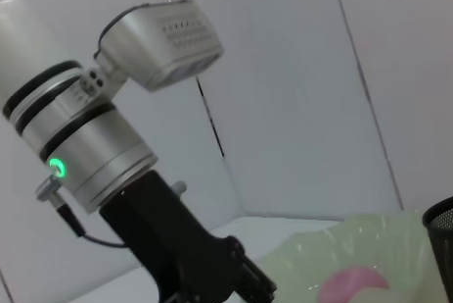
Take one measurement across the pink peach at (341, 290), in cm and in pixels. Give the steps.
True span ≈ 5.9 cm
Endpoints: (318, 302), (376, 272)
Span in pixels = √((376 - 318)² + (302 - 272)²) = 65 px
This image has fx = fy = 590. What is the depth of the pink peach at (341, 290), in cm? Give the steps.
Distance = focal length · true span / span in pixels = 590 · 5.9 / 65 = 53.6 cm
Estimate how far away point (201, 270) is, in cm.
39.0
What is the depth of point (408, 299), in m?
0.489
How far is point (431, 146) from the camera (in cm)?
68.8
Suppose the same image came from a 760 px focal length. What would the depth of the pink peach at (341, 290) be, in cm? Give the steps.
Distance = focal length · true span / span in pixels = 760 · 5.9 / 65 = 69.0 cm
